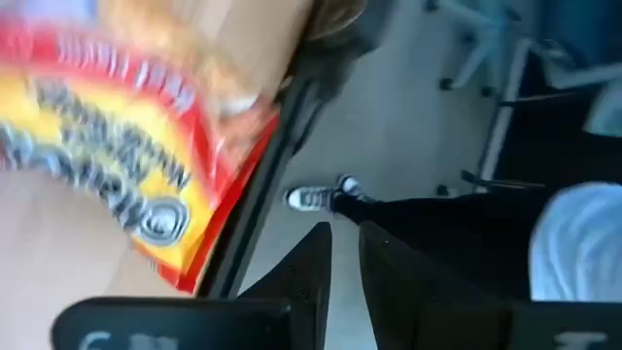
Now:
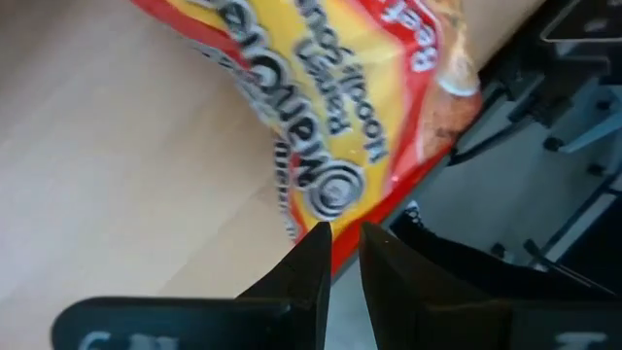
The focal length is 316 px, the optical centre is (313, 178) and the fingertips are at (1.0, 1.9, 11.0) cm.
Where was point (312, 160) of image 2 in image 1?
[131, 207]
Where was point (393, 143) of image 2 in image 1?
[193, 167]
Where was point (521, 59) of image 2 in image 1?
[312, 53]
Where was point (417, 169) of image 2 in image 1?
[238, 176]
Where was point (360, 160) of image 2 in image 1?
[172, 191]
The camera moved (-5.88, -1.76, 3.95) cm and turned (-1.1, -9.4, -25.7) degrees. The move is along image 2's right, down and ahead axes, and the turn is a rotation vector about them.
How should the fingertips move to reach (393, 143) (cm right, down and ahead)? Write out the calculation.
Same point in image 1: (193, 167)
Lens distortion: small
Corrected for the turn = (193, 167) rotated by (1.1, 9.4, 25.7) degrees = (264, 124)
Parallax in x = 264 - 393 = -129 px
Pixels from centre = 264 - 313 = -49 px
Depth = (focal length × move right - pixels from centre × move ahead) / parallax = (316 × (-5.88) - (-49) × 3.95) / (-129) = (-1858.08 - (-193.55)) / (-129) = -1664.53 / (-129) = 12.9 cm
Right of the camera = (x - centre x) × depth / focal length = (393 - 313) × 12.9 / 316 = 3.3 cm
Down from the camera = (y - centre y) × depth / focal length = (143 - 178) × 12.9 / 316 = -1.4 cm
From the fingertips = (right, down, depth) - fingertips = (3.3, -1.4, 12.9) - (1.0, 1.9, 11.0) = (2.3, -3.3, 1.9) cm
Between the fingers? no
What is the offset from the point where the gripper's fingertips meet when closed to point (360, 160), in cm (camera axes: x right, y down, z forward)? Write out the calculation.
Same point in image 1: (172, 191)
Lens distortion: small
Corrected for the turn = (172, 191) rotated by (1.1, 9.4, 25.7) degrees = (238, 137)
Parallax in x = 238 - 360 = -122 px
Pixels from centre = 238 - 313 = -75 px
Depth = (focal length × move right - pixels from centre × move ahead) / parallax = (316 × (-5.88) - (-75) × 3.95) / (-122) = (-1858.08 - (-296.25)) / (-122) = -1561.83 / (-122) = 12.8 cm
Right of the camera = (x - centre x) × depth / focal length = (360 - 313) × 12.8 / 316 = 1.9 cm
Down from the camera = (y - centre y) × depth / focal length = (160 - 178) × 12.8 / 316 = -0.7 cm
From the fingertips = (right, down, depth) - fingertips = (1.9, -0.7, 12.8) - (1.0, 1.9, 11.0) = (0.9, -2.6, 1.8) cm
Between the fingers? no
